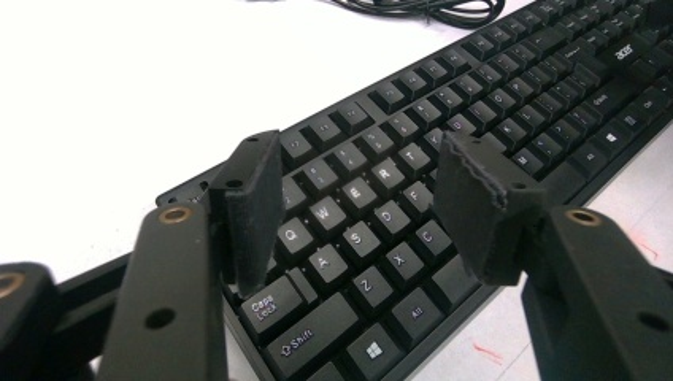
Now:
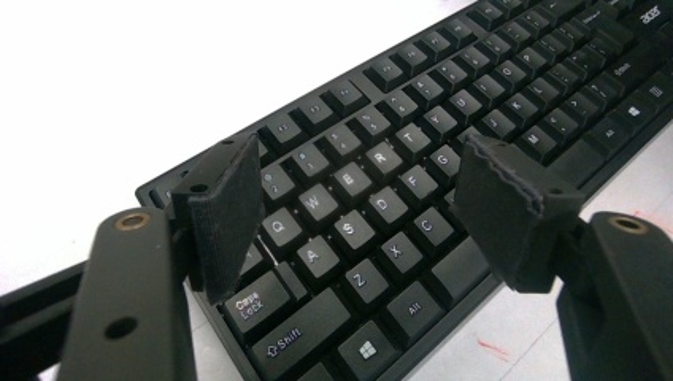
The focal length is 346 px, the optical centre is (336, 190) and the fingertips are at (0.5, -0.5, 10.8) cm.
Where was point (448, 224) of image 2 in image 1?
[446, 235]
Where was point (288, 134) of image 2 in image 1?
[299, 149]
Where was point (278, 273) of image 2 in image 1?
[291, 278]
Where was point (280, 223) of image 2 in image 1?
[292, 231]
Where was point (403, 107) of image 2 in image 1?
[405, 128]
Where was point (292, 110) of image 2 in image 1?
[303, 127]
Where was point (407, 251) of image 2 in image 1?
[409, 259]
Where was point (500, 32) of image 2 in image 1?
[492, 63]
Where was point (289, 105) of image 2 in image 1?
[300, 123]
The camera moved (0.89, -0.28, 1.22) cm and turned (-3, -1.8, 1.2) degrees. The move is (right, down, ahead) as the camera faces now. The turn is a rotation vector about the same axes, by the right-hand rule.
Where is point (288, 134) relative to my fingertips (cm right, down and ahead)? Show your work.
Same point in image 1: (299, 149)
Lens distortion: small
Corrected for the turn = (299, 149) rotated by (3, 1.8, -1.2) degrees = (309, 131)
Parallax in x = 309 - 288 = 21 px
Pixels from centre = 309 - 336 = -27 px
Depth = (focal length · move right - pixels from centre · move ahead) / parallax = (346 · 0.89 - (-27) · 1.22) / 21 = (307.94 - (-32.94)) / 21 = 340.88 / 21 = 16.2 cm
Right of the camera = (x - centre x) · depth / focal length = (288 - 336) · 16.2 / 346 = -2.2 cm
Down from the camera = (y - centre y) · depth / focal length = (134 - 190) · 16.2 / 346 = -2.6 cm
From the fingertips = (right, down, depth) - fingertips = (-2.2, -2.6, 16.2) - (0.5, -0.5, 10.8) = (-2.7, -2.1, 5.4) cm
Would closing now pinch that exact spot? no
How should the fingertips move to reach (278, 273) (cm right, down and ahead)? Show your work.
Same point in image 1: (291, 278)
Lens distortion: small
Corrected for the turn = (291, 278) rotated by (3, 1.8, -1.2) degrees = (304, 259)
Parallax in x = 304 - 278 = 26 px
Pixels from centre = 304 - 336 = -32 px
Depth = (focal length · move right - pixels from centre · move ahead) / parallax = (346 · 0.89 - (-32) · 1.22) / 26 = (307.94 - (-39.04)) / 26 = 346.98 / 26 = 13.3 cm
Right of the camera = (x - centre x) · depth / focal length = (278 - 336) · 13.3 / 346 = -2.2 cm
Down from the camera = (y - centre y) · depth / focal length = (273 - 190) · 13.3 / 346 = 3.2 cm
From the fingertips = (right, down, depth) - fingertips = (-2.2, 3.2, 13.3) - (0.5, -0.5, 10.8) = (-2.7, 3.7, 2.5) cm
Would closing now pinch that exact spot? no
